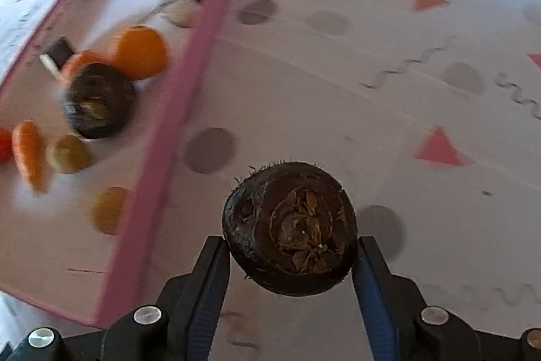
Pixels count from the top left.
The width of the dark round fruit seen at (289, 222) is 0.04 metres.
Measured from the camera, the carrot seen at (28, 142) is 0.21 metres away.
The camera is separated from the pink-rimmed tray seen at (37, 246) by 0.19 metres.
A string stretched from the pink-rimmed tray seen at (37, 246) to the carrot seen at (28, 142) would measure 0.08 metres.
